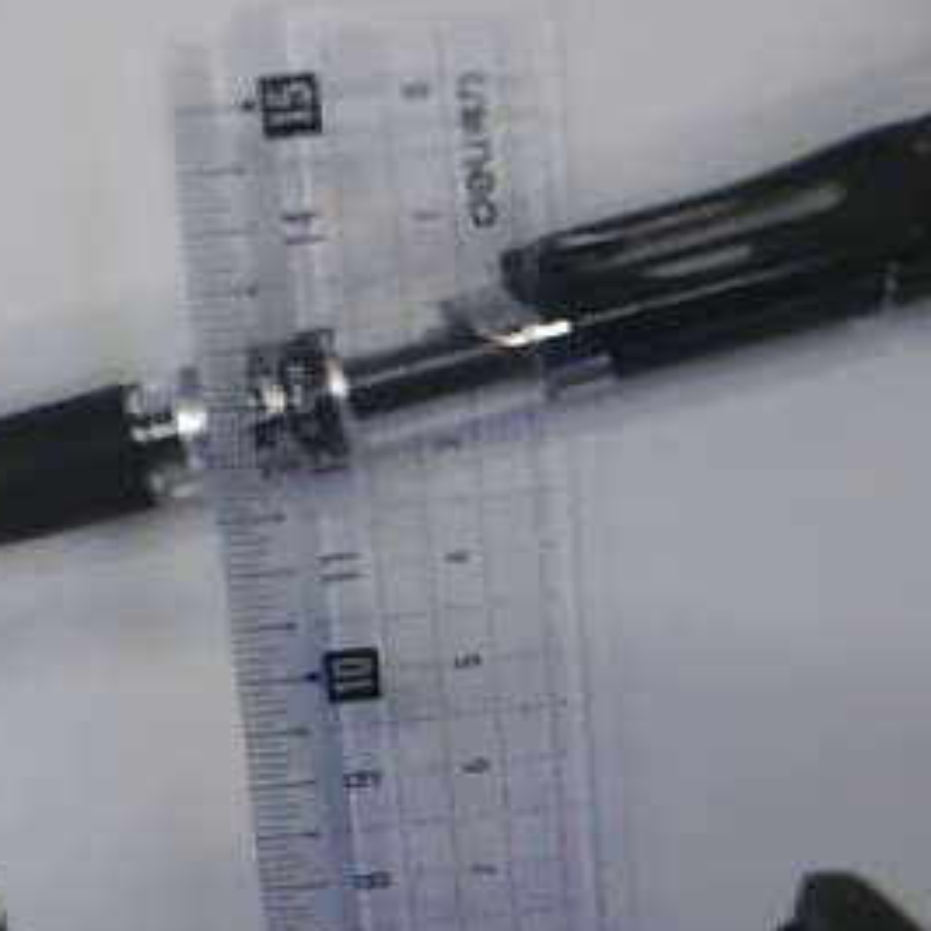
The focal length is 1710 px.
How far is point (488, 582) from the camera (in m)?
0.17
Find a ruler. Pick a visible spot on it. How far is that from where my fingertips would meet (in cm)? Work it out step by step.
Where the fingertips would meet: at (389, 930), depth ≈ 12.1 cm
Ruler: at (372, 148), depth ≈ 15.5 cm
Ahead = object depth − fingertip depth = 15.5 − 12.1 = 3.4 cm
Right of the fingertips ≈ -0.2 cm
Down from the fingertips ≈ -6.3 cm
Distance = √(ahead² + right² + down²) = √(3.4² + (-0.2)² + (-6.3)²) = 7.2 cm
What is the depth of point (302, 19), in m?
0.15
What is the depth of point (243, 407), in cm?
15.2
